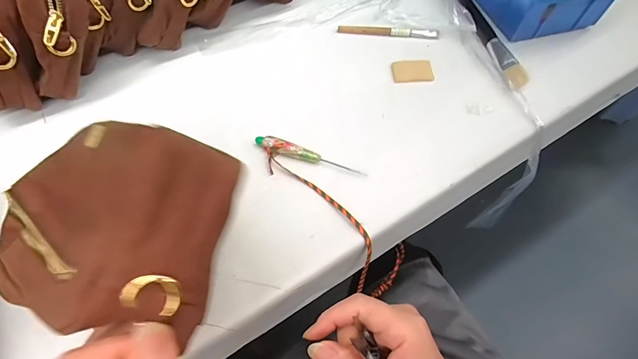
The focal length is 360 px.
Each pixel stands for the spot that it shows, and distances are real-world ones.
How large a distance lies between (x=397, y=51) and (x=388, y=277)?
30.5 cm

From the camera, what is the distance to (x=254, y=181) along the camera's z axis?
349 millimetres

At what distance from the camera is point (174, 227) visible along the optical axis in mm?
171

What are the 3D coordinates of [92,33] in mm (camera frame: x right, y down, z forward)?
(-240, -153, 378)

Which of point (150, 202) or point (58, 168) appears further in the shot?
point (58, 168)

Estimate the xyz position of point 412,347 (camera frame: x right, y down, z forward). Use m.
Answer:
(0.061, 0.110, 0.230)

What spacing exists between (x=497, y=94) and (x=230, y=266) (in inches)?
13.64

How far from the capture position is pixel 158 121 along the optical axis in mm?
399

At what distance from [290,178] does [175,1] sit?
0.763ft

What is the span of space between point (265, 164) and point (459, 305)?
1.139ft

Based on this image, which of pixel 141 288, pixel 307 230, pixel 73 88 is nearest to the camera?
pixel 141 288

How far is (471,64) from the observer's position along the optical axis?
0.445m

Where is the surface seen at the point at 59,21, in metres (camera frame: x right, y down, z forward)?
(-0.237, -0.143, 0.325)

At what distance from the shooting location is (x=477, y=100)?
0.410 metres

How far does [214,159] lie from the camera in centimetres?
18.8

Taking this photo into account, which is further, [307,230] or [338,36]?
[338,36]

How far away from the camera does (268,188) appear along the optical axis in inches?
13.58

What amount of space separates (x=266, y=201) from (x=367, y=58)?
23.5 centimetres

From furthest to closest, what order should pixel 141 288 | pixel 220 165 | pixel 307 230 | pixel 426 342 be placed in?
pixel 307 230 → pixel 426 342 → pixel 220 165 → pixel 141 288

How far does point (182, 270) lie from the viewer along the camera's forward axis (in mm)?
172

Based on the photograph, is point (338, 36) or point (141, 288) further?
point (338, 36)

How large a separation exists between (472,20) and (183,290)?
0.482 metres

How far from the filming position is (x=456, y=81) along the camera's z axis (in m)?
0.429
